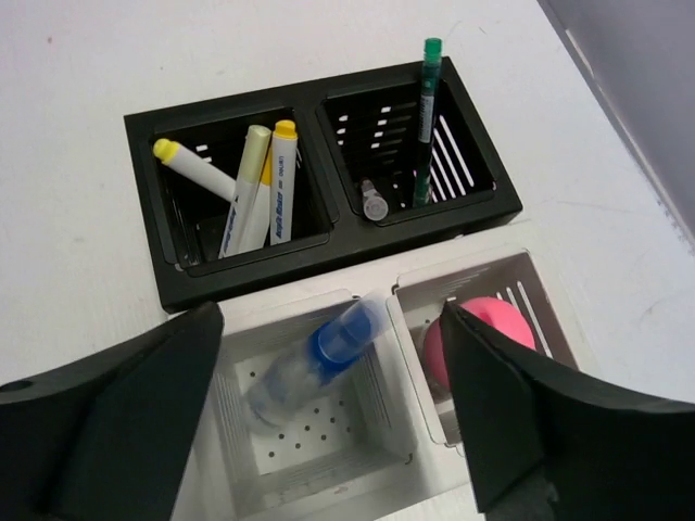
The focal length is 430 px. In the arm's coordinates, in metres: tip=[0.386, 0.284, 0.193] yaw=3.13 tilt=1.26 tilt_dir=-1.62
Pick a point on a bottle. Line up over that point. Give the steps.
Bottle: at (302, 373)
Spot straight below the gripper: (320, 340)
Error right in the image: about -0.007 m
Error up in the image: about -0.012 m
Image right, in the arm's axes = (cos(yaw), sin(yaw)) = (cos(3.13), sin(3.13)) = (-1.000, 0.012)
Image up, in the arm's axes = (-sin(yaw), cos(yaw)) = (-0.012, -1.000)
Move = error right * image right + error up * image up = -0.007 * (-1.000, 0.012) + (-0.012) * (-0.012, -1.000) = (0.007, 0.012) m
New position = tip + move = (0.386, 0.284) + (0.007, 0.012) = (0.393, 0.296) m
Distance to move = sqrt(0.007^2 + 0.012^2) = 0.014 m
Lined up before moving (within 0.02 m)? 0.014 < 0.02, so yes
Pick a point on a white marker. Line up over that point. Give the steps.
White marker: at (185, 162)
Spot straight below the gripper: (320, 340)
Error right in the image: about -0.074 m
Error up in the image: about 0.093 m
Image right, in the arm's axes = (cos(yaw), sin(yaw)) = (cos(3.13), sin(3.13)) = (-1.000, 0.012)
Image up, in the arm's axes = (-sin(yaw), cos(yaw)) = (-0.012, -1.000)
Move = error right * image right + error up * image up = -0.074 * (-1.000, 0.012) + 0.093 * (-0.012, -1.000) = (0.073, -0.094) m
New position = tip + move = (0.386, 0.284) + (0.073, -0.094) = (0.459, 0.190) m
Distance to move = sqrt(0.073^2 + (-0.094)^2) = 0.119 m
Lined up before moving (within 0.02 m)? 0.119 >= 0.02, so no
